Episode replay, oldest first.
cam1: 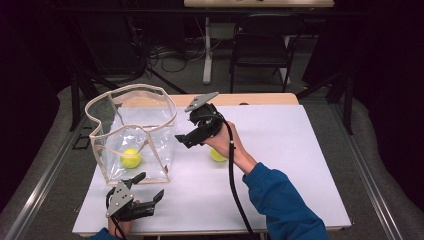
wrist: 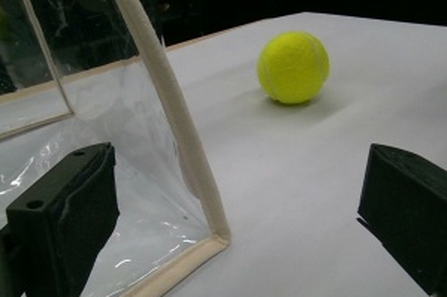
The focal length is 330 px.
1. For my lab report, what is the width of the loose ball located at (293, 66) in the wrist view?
Around 6.6 cm, I'd say.
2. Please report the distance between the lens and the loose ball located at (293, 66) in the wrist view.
The loose ball located at (293, 66) in the wrist view sits about 28.6 cm away.
